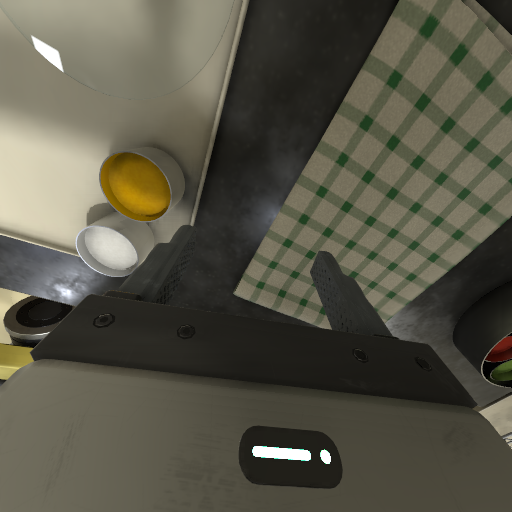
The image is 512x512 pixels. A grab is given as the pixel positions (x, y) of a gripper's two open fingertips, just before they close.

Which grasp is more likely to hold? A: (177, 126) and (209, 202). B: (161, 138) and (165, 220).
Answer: B

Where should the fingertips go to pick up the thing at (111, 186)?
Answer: [[124, 137], [177, 217]]

